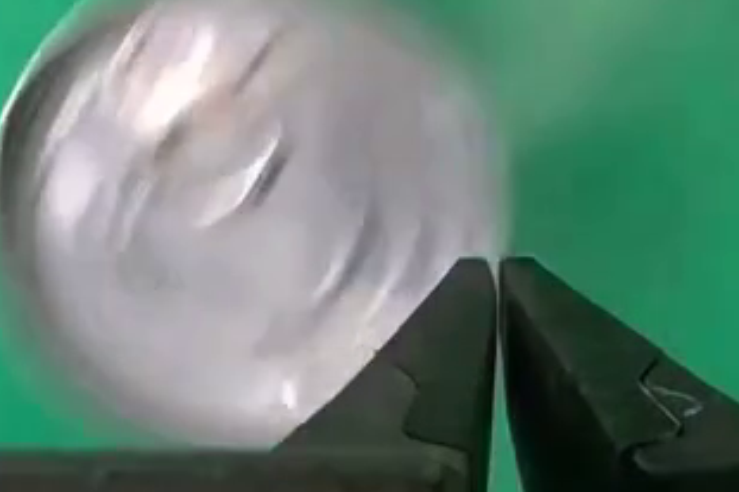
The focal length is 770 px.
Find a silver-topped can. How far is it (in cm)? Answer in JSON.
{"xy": [160, 279], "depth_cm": 15.9}
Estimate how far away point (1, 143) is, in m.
0.15
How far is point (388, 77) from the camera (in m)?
0.15
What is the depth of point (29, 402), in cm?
16.5
